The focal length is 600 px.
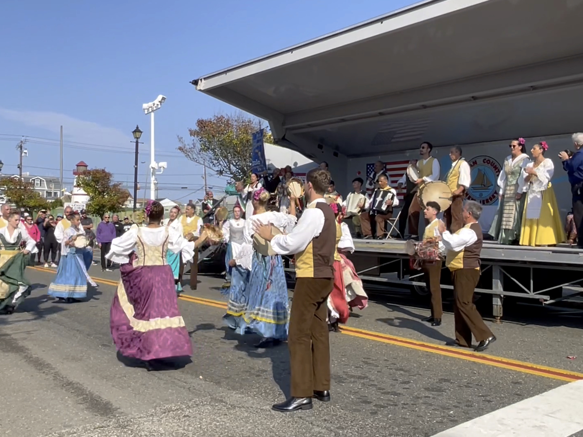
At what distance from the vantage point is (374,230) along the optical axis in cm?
1302

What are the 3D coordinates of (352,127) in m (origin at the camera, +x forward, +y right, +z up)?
(13.93, 1.43, 2.13)

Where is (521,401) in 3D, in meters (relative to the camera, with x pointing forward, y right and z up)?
(4.68, 1.82, -1.45)

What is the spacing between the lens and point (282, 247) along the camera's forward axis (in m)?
4.45

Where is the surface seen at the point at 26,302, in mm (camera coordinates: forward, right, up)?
(10927, -4766, -1511)

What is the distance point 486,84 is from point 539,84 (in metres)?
0.99

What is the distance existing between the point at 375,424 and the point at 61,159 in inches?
2424

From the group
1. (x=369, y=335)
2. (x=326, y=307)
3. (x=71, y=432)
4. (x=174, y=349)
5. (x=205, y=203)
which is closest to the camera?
(x=71, y=432)

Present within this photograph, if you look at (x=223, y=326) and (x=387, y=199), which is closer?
(x=223, y=326)

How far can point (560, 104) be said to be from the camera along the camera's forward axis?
1055 cm

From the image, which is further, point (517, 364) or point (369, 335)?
point (369, 335)

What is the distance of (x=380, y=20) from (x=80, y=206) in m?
16.4

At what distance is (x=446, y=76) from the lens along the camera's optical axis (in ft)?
36.6

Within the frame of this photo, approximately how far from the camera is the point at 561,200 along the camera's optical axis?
37.1ft

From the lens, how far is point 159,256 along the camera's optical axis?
242 inches

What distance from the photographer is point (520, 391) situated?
16.4ft

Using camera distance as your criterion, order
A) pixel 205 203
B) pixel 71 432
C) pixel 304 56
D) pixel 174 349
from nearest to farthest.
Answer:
pixel 71 432 < pixel 174 349 < pixel 304 56 < pixel 205 203

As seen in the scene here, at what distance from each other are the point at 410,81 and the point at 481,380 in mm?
7566

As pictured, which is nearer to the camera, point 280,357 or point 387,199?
point 280,357

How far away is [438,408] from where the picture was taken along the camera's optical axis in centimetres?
453

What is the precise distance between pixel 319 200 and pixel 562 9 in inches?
233

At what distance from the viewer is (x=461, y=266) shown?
6.65 metres

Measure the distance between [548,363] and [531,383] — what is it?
0.90 metres
